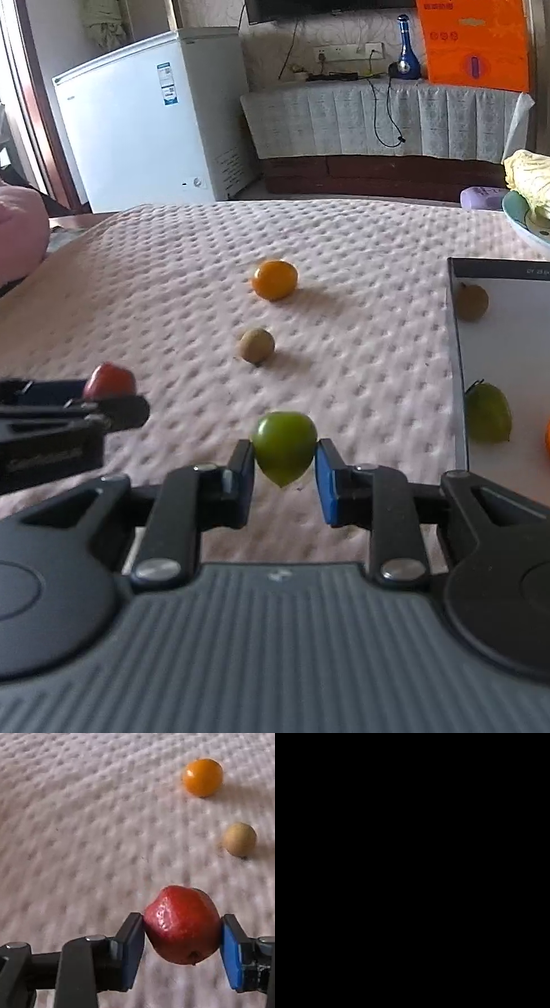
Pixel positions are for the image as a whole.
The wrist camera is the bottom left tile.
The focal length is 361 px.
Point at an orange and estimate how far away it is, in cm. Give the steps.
Location: (203, 778)
Edge pixels: (181, 778), (222, 778)
Size in pixels = 222 - 181 = 41 px
Real size ≈ 3.6 cm
Depth = focal length * real size / size in pixels = 361 * 3.6 / 41 = 31.7 cm
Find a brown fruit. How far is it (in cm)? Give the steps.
Location: (239, 840)
Edge pixels: (223, 833), (256, 846)
Size in pixels = sqrt((256 - 223)^2 + (846 - 833)^2) = 35 px
Real size ≈ 2.5 cm
Depth = focal length * real size / size in pixels = 361 * 2.5 / 35 = 25.8 cm
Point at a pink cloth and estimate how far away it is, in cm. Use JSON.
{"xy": [15, 836], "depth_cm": 25.8}
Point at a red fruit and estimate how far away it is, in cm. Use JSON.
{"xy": [182, 932], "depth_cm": 14.3}
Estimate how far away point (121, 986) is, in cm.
10.9
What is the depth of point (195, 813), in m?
0.29
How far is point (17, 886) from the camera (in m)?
0.22
